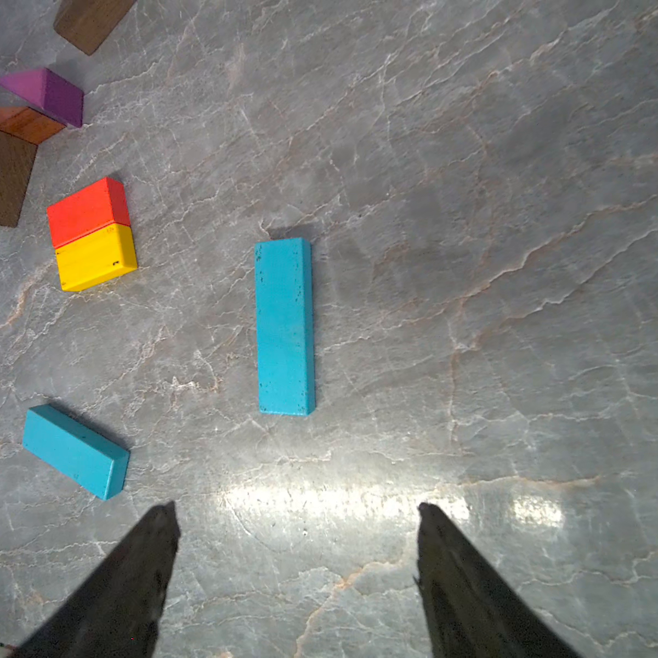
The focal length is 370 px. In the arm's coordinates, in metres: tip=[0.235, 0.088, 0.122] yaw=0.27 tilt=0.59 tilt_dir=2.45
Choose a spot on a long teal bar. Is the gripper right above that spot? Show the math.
Long teal bar: pixel (285, 324)
Going straight down, the gripper lands at: (363, 424)
Gap right in the image ≈ -0.040 m
Gap up in the image ≈ 0.050 m
Image right, in the arm's axes = (cos(yaw), sin(yaw)) = (cos(0.27), sin(0.27)) = (0.964, 0.267)
Image up, in the arm's axes = (-sin(yaw), cos(yaw)) = (-0.267, 0.964)
Move = gap right × image right + gap up × image up = -0.040 × (0.964, 0.267) + 0.050 × (-0.267, 0.964) = (-0.052, 0.038) m
New position = tip + move = (0.235, 0.088) + (-0.052, 0.038) = (0.183, 0.126) m
Distance to move = √((-0.052)² + 0.038²) = 0.064 m
Lined up (within 0.02 m)? 0.064 ≥ 0.02, so no
